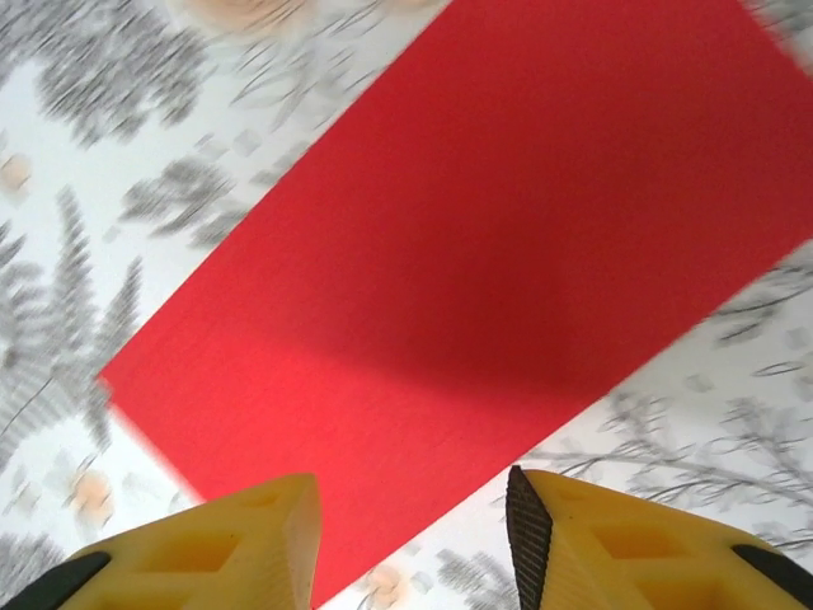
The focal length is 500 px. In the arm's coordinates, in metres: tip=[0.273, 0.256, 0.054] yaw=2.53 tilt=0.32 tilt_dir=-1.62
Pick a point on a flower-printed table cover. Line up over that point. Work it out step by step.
Flower-printed table cover: at (154, 115)
Going straight down, the gripper lands at: (441, 409)
Error right in the picture ~ -0.077 m
Error up in the picture ~ 0.079 m
Picture right, in the arm's axes = (cos(yaw), sin(yaw)) = (cos(2.53), sin(2.53)) = (-0.819, 0.574)
Picture up, in the arm's axes = (-sin(yaw), cos(yaw)) = (-0.574, -0.819)
Move = error right * picture right + error up * picture up = -0.077 * (-0.819, 0.574) + 0.079 * (-0.574, -0.819) = (0.018, -0.109) m
New position = tip + move = (0.273, 0.256) + (0.018, -0.109) = (0.291, 0.147) m
Distance to move = sqrt(0.018**2 + (-0.109)**2) = 0.110 m
Lined up already (within 0.02 m)? 0.110 >= 0.02, so no
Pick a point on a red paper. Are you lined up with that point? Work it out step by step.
Red paper: at (560, 181)
Going straight down, the gripper lands at: (441, 409)
Error right in the picture ~ 0.029 m
Error up in the picture ~ 0.060 m
Picture right, in the arm's axes = (cos(yaw), sin(yaw)) = (cos(2.53), sin(2.53)) = (-0.819, 0.574)
Picture up, in the arm's axes = (-sin(yaw), cos(yaw)) = (-0.574, -0.819)
Move = error right * picture right + error up * picture up = 0.029 * (-0.819, 0.574) + 0.060 * (-0.574, -0.819) = (-0.058, -0.032) m
New position = tip + move = (0.273, 0.256) + (-0.058, -0.032) = (0.215, 0.224) m
Distance to move = sqrt((-0.058)**2 + (-0.032)**2) = 0.066 m
Lined up (within 0.02 m)? 0.066 >= 0.02, so no
